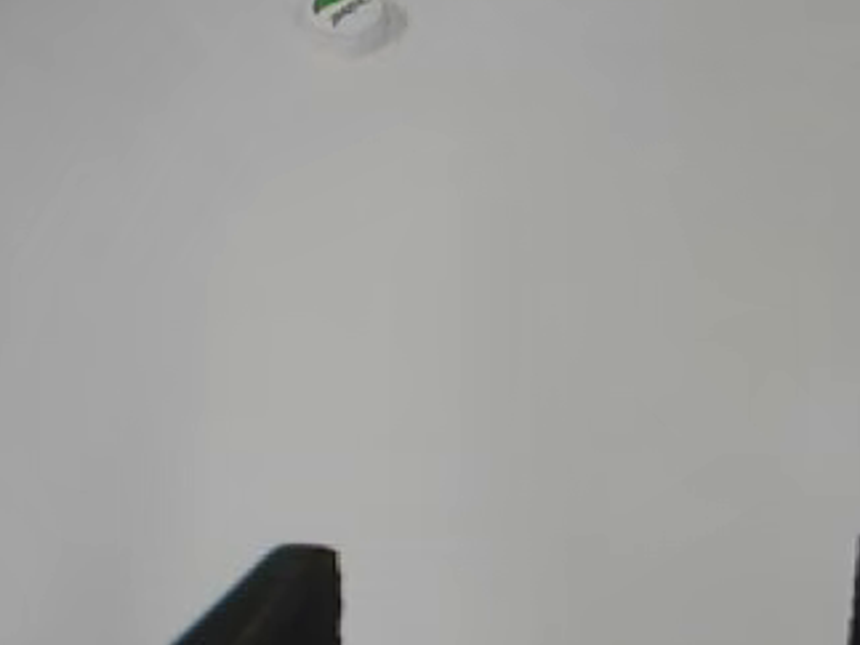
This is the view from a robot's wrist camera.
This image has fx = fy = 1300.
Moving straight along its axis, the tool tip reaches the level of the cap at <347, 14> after 424 millimeters.
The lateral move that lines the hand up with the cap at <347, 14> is 92 millimeters to the left.
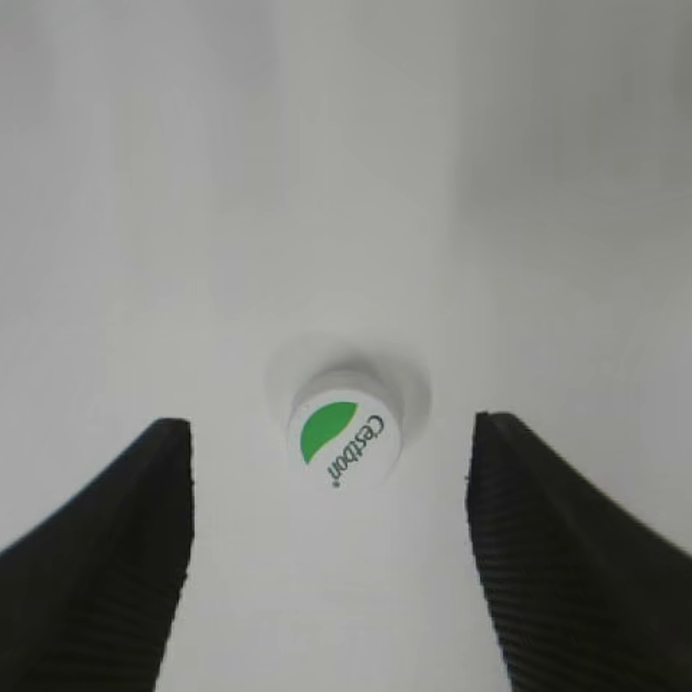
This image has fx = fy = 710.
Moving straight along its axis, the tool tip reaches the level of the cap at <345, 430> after 71 millimeters.
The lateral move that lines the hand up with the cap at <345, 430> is 5 millimeters to the right.
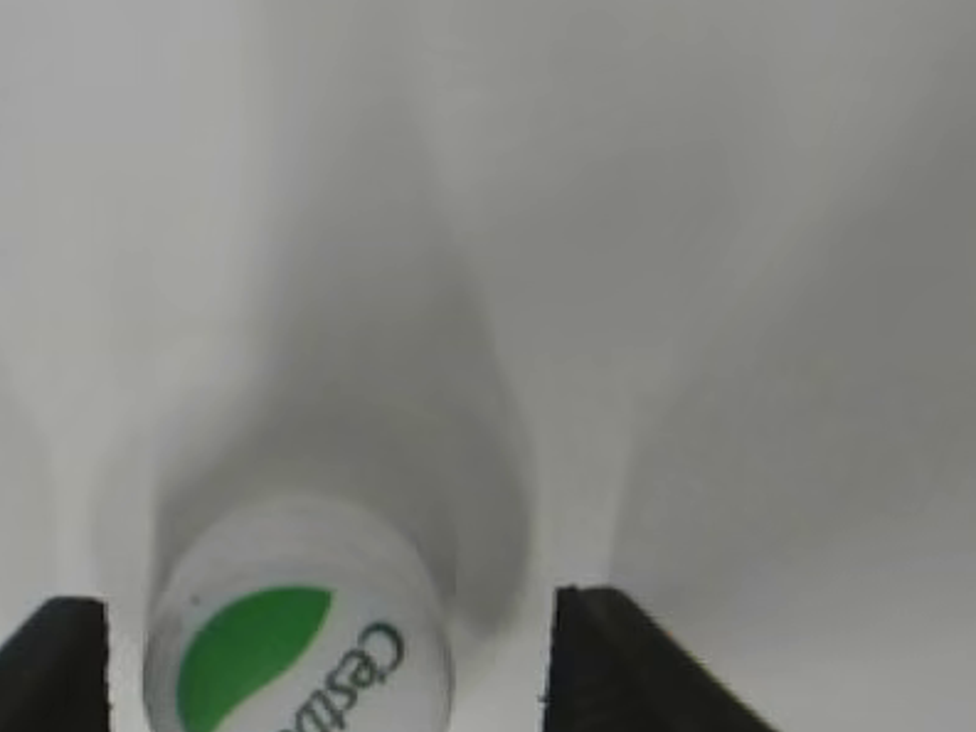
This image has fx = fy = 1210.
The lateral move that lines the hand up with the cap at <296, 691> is 4 millimeters to the left.
